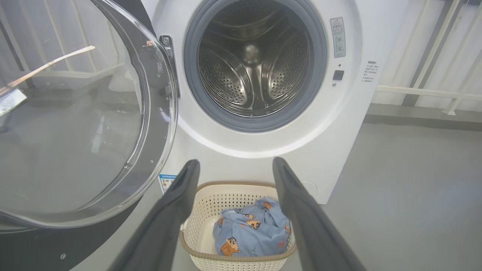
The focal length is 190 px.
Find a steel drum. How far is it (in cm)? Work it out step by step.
Location: (254, 68)
Edge pixels: (198, 58), (308, 58)
Apparent size = 308 - 198 = 110 px
Real size: about 26.2 cm
Distance = focal length * real size / apparent size = 190 * 26.2 / 110 = 45.3 cm
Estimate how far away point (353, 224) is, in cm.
60.3
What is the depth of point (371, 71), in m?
0.414
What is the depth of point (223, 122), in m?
0.509
